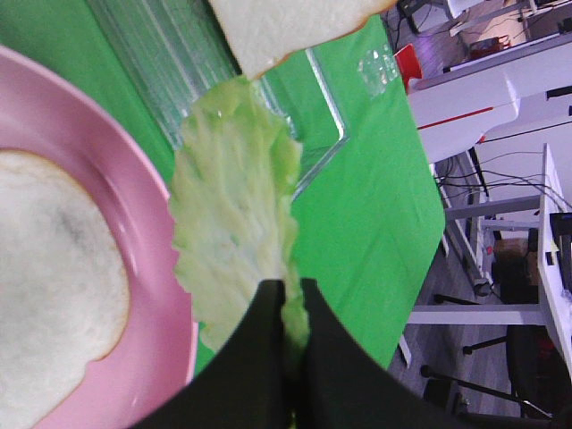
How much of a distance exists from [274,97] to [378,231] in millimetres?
194

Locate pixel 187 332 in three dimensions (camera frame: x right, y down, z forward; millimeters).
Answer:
(-47, 66, 214)

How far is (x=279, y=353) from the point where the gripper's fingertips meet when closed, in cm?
3.5

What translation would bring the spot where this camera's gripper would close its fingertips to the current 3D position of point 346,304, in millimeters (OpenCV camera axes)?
(55, 65, 271)

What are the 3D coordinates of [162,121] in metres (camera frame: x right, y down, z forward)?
(-0.072, -0.044, 0.262)

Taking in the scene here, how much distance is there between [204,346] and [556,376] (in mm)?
2378

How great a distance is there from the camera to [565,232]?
1.566 metres

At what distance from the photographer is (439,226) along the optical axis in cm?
63.0

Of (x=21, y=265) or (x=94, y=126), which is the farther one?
(x=94, y=126)

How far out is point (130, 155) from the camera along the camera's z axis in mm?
205

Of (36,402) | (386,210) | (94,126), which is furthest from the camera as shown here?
(386,210)

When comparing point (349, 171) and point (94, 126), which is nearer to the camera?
point (94, 126)

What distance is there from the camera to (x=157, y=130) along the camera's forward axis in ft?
0.849

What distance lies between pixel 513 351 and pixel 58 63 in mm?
2337

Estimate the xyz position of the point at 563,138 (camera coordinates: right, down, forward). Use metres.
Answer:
(2.041, -0.410, 3.255)

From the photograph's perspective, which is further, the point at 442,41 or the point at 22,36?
the point at 442,41

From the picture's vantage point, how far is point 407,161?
1.891 feet

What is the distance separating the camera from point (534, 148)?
3.352 m

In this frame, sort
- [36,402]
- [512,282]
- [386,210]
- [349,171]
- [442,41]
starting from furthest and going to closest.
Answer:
[442,41] > [512,282] > [386,210] > [349,171] > [36,402]

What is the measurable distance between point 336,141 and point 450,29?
4056 millimetres

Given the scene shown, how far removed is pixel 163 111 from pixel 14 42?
82 millimetres

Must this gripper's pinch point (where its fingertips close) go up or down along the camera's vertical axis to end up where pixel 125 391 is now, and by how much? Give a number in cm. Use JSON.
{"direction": "down", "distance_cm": 5.8}

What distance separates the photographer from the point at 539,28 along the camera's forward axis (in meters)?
3.745

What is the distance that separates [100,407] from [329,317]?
15.0 centimetres

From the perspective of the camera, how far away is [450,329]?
2476 mm

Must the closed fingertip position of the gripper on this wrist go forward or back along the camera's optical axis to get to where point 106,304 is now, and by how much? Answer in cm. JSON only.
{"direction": "forward", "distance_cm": 6.5}

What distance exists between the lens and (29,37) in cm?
20.9
